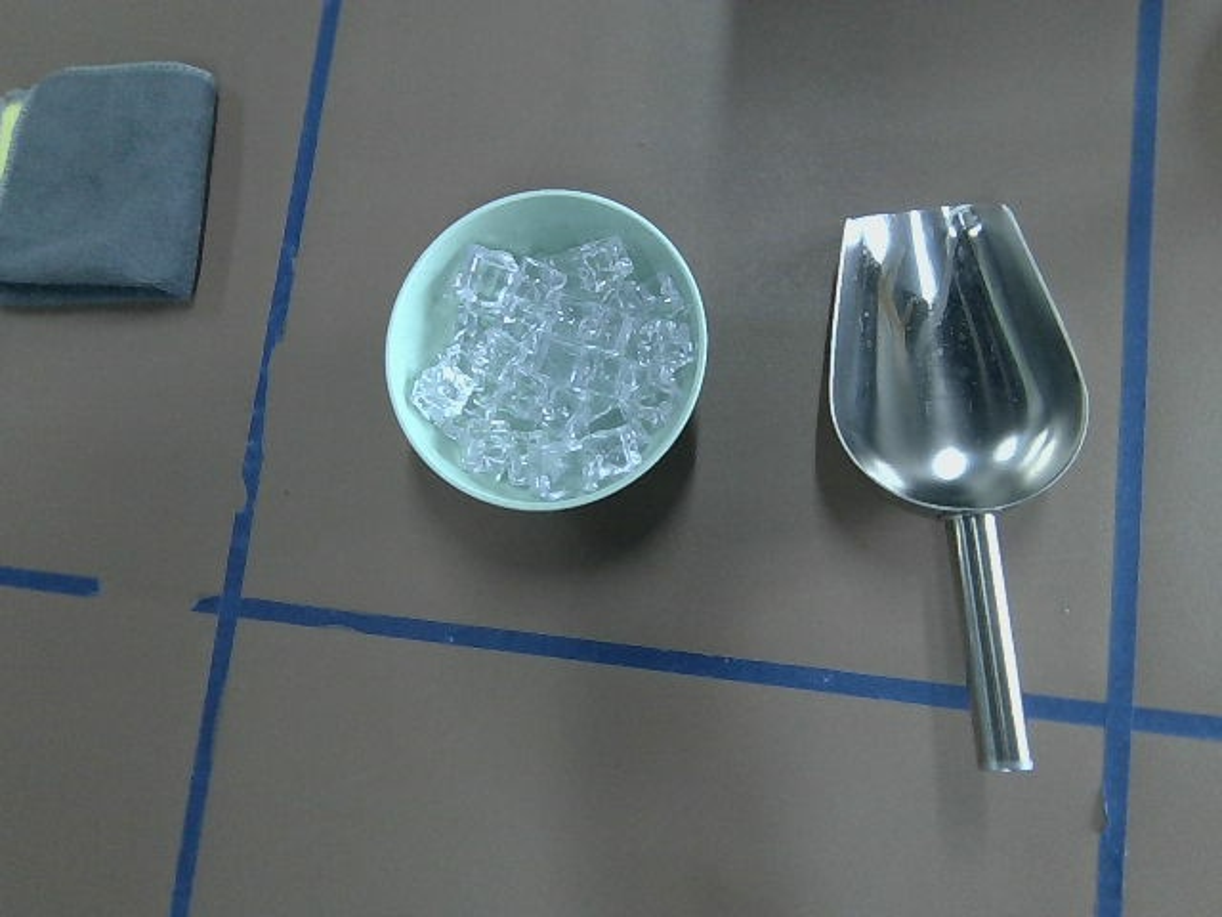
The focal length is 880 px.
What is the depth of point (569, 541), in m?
0.407
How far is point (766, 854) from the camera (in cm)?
37.6
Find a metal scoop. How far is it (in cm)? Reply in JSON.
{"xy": [957, 392], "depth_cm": 36.7}
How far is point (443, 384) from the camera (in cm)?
38.4
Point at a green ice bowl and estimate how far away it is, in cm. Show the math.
Position in the image: (537, 220)
Edge pixels: (430, 467), (661, 236)
Apparent span = sqrt((661 - 430)^2 + (467 - 236)^2) = 327 px
Actual span: about 13.5 cm
Distance = focal length * actual span / apparent span = 880 * 13.5 / 327 = 36.3 cm
